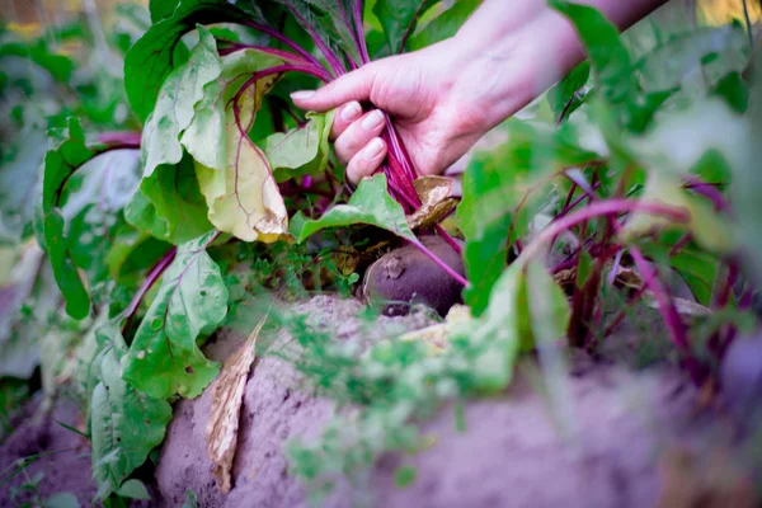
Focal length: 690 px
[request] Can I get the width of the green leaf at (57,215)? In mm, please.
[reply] 67 mm
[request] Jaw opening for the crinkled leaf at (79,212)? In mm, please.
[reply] 67 mm
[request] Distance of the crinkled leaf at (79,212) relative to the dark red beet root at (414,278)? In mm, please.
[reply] 352 mm
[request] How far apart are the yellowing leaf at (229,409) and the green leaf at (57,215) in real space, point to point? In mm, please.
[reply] 261 mm
